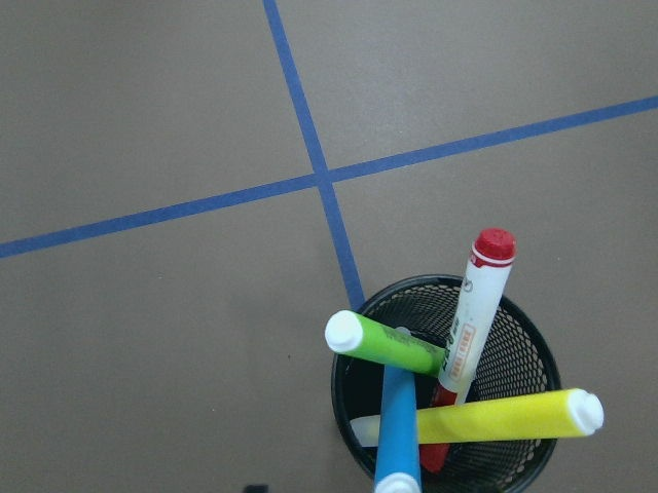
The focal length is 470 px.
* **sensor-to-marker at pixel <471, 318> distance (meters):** 0.189
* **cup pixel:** <519, 344>
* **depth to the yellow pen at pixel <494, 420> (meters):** 0.185
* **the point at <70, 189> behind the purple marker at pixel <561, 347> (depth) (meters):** not in the image
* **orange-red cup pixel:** orange-red cup not visible
